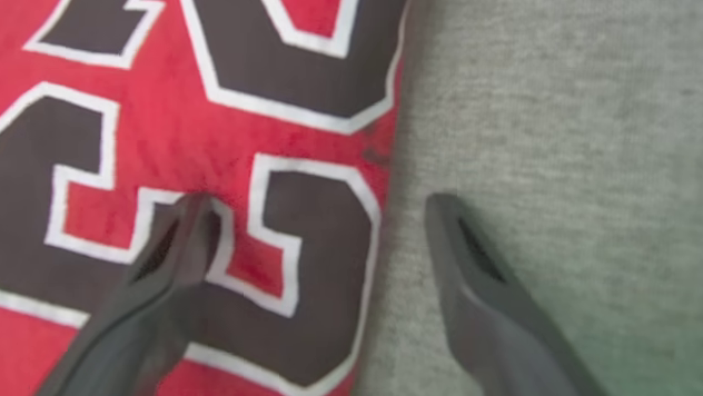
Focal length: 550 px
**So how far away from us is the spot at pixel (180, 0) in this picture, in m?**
About 0.097 m from the camera.

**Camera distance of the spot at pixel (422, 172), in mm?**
The depth is 104 mm.

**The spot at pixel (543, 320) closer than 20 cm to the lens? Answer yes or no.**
Yes

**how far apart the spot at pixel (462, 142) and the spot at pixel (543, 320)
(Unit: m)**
Roughly 0.036 m in a straight line.

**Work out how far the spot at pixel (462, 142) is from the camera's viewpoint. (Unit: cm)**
Roughly 10.2 cm from the viewpoint.

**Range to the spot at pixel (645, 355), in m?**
0.088 m.

